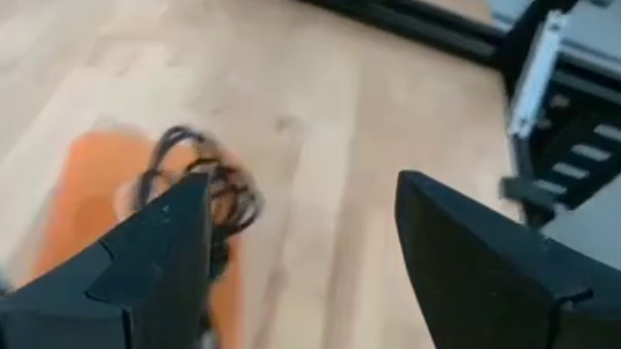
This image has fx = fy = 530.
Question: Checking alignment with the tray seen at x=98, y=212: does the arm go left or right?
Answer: left

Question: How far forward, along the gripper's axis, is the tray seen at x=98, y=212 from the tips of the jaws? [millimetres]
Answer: 248

